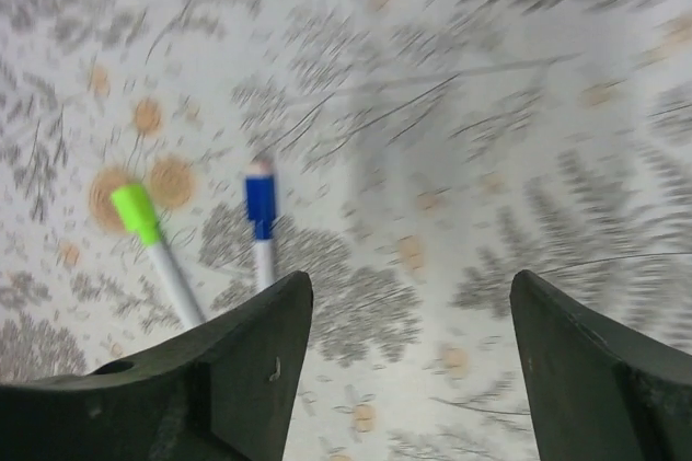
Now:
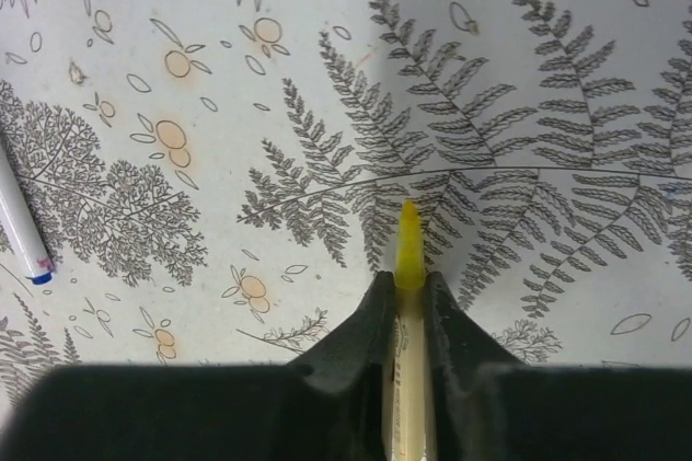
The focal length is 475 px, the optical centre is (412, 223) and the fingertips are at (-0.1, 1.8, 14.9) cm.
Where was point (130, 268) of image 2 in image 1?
[348, 351]
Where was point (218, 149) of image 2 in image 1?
[444, 255]
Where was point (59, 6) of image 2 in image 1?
[348, 169]
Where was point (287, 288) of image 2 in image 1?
[483, 356]
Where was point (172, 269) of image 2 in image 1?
[386, 349]
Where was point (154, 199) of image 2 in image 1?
[384, 294]
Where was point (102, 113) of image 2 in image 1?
[359, 234]
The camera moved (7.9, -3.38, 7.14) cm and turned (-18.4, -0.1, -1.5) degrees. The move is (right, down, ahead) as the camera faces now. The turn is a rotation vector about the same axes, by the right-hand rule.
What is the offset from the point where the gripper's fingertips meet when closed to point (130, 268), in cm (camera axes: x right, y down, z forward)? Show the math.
Match in image 1: (348, 351)
Lens distortion: small
With the camera's turn undone = (348, 351) rotated by (18.4, 0.1, 1.5) degrees = (350, 194)
Disparity in x = 350 - 130 = 220 px
Pixels from centre = 350 - 412 = -62 px
Depth = (focal length * move right - pixels from centre * move ahead) / disparity = (475 * 7.9 - (-62) * 7.14) / 220 = (3752.5 - (-442.68)) / 220 = 4195.18 / 220 = 19.1 cm
Right of the camera = (x - centre x) * depth / focal length = (130 - 412) * 19.1 / 475 = -11.3 cm
Down from the camera = (y - centre y) * depth / focal length = (268 - 223) * 19.1 / 475 = 1.8 cm
From the fingertips = (right, down, depth) - fingertips = (-11.3, 1.8, 19.1) - (-0.1, 1.8, 14.9) = (-11.2, 0.0, 4.2) cm
Between the fingers? no
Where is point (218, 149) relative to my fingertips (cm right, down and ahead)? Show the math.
Match in image 1: (444, 255)
Lens distortion: small
With the camera's turn undone = (444, 255) rotated by (18.4, 0.1, 1.5) degrees = (447, 101)
Disparity in x = 447 - 218 = 229 px
Pixels from centre = 447 - 412 = 35 px
Depth = (focal length * move right - pixels from centre * move ahead) / disparity = (475 * 7.9 - 35 * 7.14) / 229 = (3752.5 - 249.9) / 229 = 3502.6 / 229 = 15.3 cm
Right of the camera = (x - centre x) * depth / focal length = (218 - 412) * 15.3 / 475 = -6.2 cm
Down from the camera = (y - centre y) * depth / focal length = (149 - 223) * 15.3 / 475 = -2.4 cm
From the fingertips = (right, down, depth) - fingertips = (-6.2, -2.4, 15.3) - (-0.1, 1.8, 14.9) = (-6.1, -4.2, 0.4) cm
Between the fingers? no
